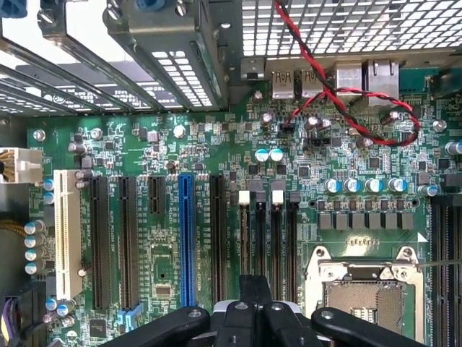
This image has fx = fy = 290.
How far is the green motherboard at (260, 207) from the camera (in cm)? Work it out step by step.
Real size ≈ 23.8 cm
Edges: (79, 207), (429, 207)
Size in the image = 429 - 79 = 350 px
Distance from the camera = focal length · real size / size in the image = 290 · 23.8 / 350 = 19.7 cm
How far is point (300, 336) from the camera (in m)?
0.079
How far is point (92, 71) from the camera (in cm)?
12.0
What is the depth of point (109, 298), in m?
0.196
